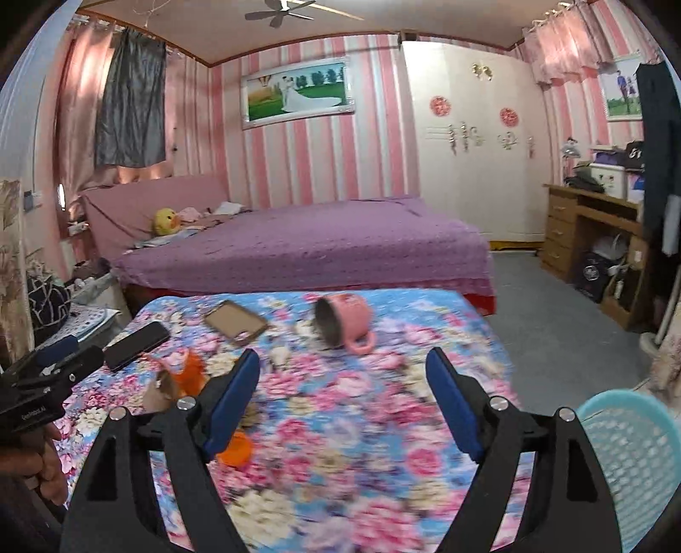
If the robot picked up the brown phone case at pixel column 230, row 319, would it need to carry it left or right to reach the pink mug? right
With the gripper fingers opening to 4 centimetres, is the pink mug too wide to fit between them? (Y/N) Y.
